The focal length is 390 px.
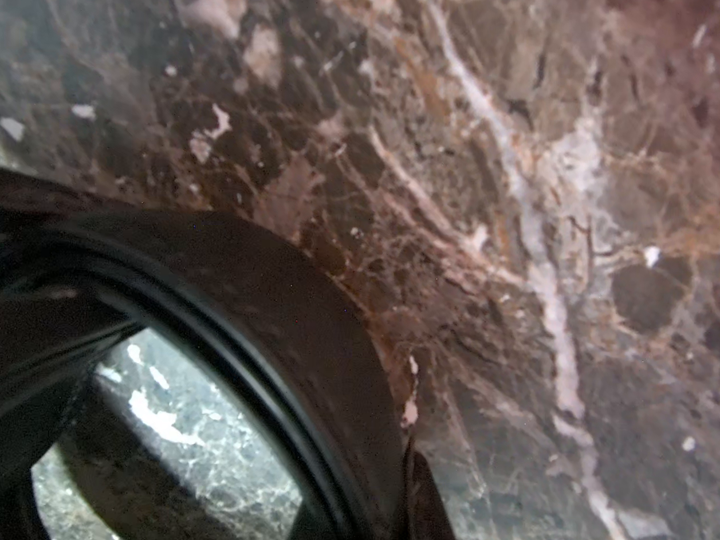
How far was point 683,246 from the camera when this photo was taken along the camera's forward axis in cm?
8.3

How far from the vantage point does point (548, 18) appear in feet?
0.247

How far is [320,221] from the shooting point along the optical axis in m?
0.093

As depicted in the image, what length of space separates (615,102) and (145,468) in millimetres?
154

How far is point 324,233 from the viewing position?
94 mm

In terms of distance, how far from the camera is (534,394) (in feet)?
0.319

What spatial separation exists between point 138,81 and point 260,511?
0.115m

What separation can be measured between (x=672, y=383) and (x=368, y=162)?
0.087 meters

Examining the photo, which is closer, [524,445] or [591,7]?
[591,7]

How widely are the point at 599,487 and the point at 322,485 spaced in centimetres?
7.9

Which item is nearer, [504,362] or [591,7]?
[591,7]

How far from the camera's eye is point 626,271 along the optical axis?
0.086 metres

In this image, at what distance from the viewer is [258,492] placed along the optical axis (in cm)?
11.8

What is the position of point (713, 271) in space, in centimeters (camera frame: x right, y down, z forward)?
(7.8, 0.0, 8.4)

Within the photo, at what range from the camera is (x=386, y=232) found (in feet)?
0.301

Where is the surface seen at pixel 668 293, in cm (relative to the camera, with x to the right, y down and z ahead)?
(7.0, 0.5, 8.6)

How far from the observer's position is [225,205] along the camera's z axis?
95 millimetres

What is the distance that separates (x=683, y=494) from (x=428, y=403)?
6.7cm

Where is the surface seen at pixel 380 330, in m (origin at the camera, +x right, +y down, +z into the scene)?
(0.005, 0.014, 0.099)

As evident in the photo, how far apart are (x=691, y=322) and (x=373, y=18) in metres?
0.095

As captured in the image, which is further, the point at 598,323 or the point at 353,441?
the point at 598,323
